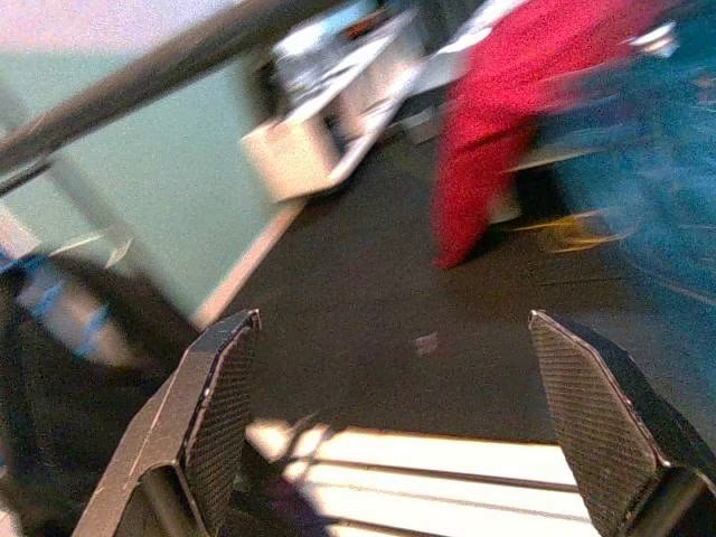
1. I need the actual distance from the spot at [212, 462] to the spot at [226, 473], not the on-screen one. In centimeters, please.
0.4
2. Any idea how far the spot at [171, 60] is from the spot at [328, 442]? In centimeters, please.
99.1
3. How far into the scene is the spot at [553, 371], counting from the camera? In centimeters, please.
10.1
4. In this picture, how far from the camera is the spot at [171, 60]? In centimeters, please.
15.4
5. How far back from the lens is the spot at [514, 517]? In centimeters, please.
77.2
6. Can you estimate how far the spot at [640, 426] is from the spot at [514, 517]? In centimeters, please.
84.2
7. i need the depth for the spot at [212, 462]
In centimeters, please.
7.6
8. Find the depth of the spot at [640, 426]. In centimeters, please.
7.1
